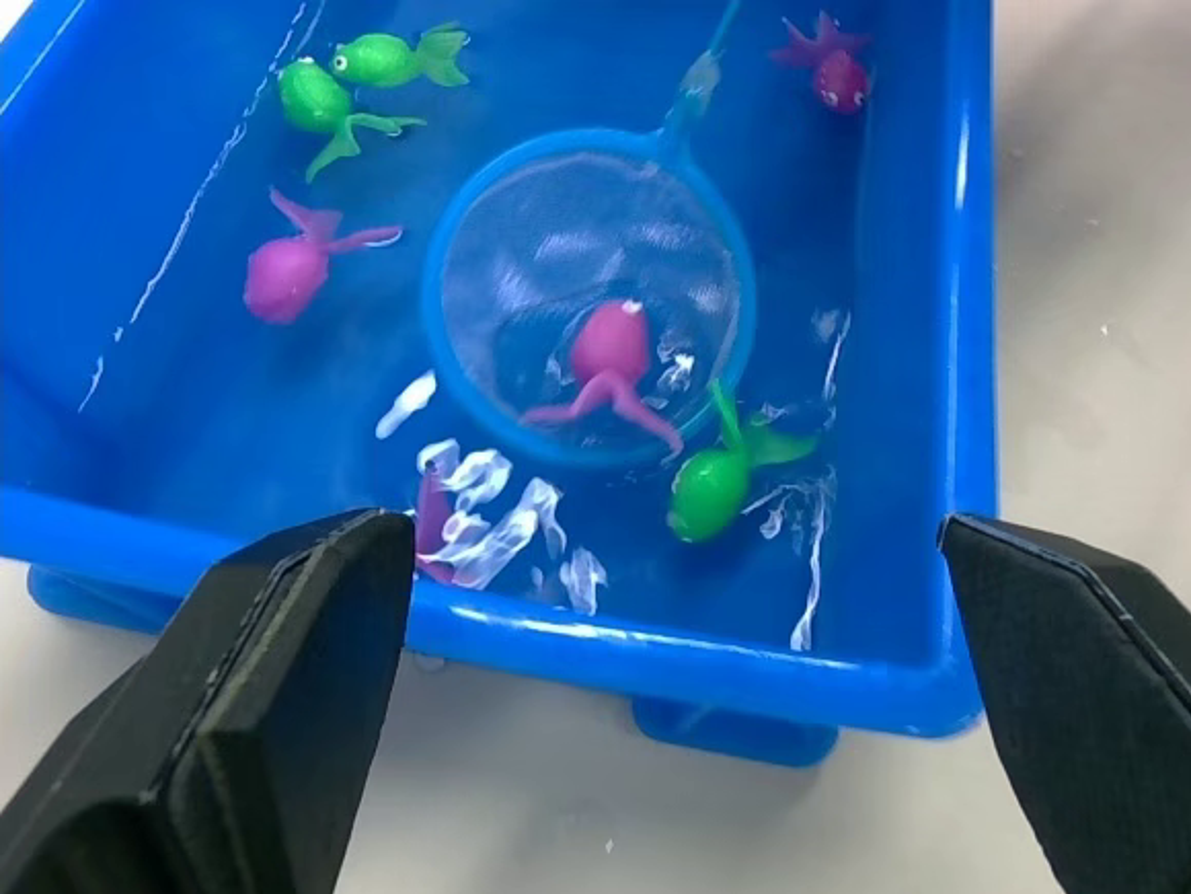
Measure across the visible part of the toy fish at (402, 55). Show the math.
True span ≈ 3.4 cm
Opposite edges: (333, 57), (456, 54)
Apparent span = √((456 − 333)² + (57 − 54)²) = 123 px
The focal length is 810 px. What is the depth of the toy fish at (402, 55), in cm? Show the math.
Distance from the camera = focal length × true span ÷ apparent span = 810 × 3.4 ÷ 123 = 22.4 cm
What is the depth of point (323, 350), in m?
0.195
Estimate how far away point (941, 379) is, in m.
0.134
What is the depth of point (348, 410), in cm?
19.0
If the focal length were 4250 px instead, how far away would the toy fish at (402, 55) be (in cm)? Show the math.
Distance from the camera = focal length × true span ÷ apparent span = 4250 × 3.4 ÷ 123 = 117.5 cm
